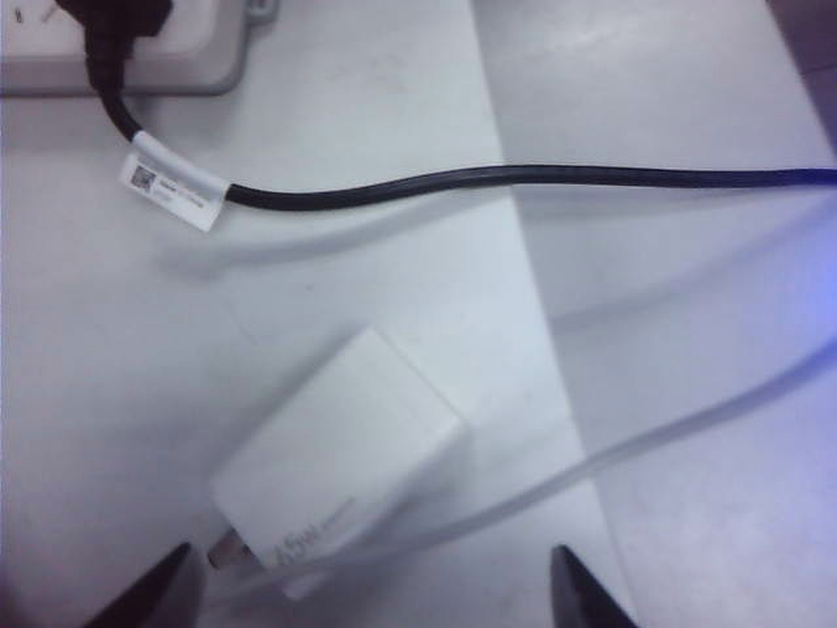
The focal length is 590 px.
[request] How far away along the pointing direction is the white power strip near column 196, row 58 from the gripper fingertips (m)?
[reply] 0.167 meters in the pointing direction.
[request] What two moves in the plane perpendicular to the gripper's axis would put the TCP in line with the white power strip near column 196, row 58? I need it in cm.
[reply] Move 7.6 centimeters to the left and 5.6 centimeters up.
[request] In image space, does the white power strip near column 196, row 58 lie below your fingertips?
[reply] No.
